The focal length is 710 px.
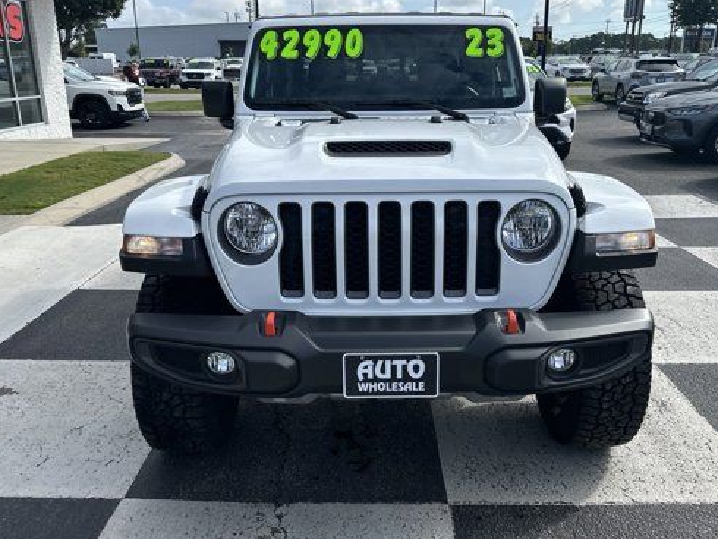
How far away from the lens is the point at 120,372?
4126 millimetres

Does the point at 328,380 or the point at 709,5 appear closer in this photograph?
the point at 328,380

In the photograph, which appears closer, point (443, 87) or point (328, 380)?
point (328, 380)

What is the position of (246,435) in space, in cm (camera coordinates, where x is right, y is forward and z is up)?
(-54, 342, -80)

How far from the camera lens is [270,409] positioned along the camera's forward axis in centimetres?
370

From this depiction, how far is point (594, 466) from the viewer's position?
309cm

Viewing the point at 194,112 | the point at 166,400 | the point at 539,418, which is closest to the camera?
the point at 166,400

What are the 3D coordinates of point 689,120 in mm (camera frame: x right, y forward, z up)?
(5232, 10978, 2355)

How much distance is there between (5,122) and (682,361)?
14526 millimetres

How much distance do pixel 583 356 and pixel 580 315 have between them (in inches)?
5.9

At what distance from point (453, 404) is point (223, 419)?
1225mm

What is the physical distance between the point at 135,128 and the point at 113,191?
10.1m

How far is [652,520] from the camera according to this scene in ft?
8.91

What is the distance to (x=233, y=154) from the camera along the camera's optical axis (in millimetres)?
2964

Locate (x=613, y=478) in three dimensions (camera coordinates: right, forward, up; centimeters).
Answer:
(109, 300, -90)

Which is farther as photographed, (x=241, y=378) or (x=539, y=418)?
(x=539, y=418)

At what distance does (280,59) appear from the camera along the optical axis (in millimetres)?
4017

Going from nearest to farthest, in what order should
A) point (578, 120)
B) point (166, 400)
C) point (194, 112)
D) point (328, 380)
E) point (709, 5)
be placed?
1. point (328, 380)
2. point (166, 400)
3. point (578, 120)
4. point (194, 112)
5. point (709, 5)

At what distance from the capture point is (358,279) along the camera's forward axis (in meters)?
2.63

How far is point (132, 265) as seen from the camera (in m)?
2.72

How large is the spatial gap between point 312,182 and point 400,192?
31cm

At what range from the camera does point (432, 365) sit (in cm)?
244

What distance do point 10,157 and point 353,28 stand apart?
9.68 m
